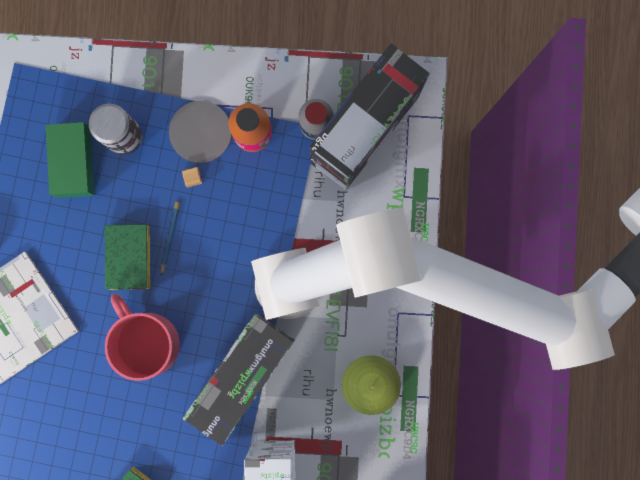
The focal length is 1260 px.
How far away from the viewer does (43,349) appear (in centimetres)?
176.0

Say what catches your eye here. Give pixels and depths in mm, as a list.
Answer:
- block [69, 160]: 1731 mm
- sponge [127, 257]: 1746 mm

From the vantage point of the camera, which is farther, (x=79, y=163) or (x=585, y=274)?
(x=585, y=274)

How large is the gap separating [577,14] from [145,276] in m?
1.268

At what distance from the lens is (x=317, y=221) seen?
1784mm

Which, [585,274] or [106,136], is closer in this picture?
[106,136]

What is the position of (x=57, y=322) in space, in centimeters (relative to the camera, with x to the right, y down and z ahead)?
(-36.7, 11.5, 176.2)

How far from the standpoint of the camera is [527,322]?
135.7 cm

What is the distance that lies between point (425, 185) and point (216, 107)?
31.6 centimetres

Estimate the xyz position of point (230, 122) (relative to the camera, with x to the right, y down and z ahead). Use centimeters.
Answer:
(-12.0, -15.8, 169.2)

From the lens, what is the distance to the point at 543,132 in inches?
67.24

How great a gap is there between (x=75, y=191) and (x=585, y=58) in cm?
127.8

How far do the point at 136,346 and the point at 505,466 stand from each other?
577mm

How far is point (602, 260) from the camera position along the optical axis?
2.579m

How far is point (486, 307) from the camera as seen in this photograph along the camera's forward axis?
133.0 centimetres

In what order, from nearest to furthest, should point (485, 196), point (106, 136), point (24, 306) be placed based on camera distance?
point (106, 136) < point (24, 306) < point (485, 196)

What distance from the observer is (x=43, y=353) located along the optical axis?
5.773 ft

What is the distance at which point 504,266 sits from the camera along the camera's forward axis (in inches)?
78.96
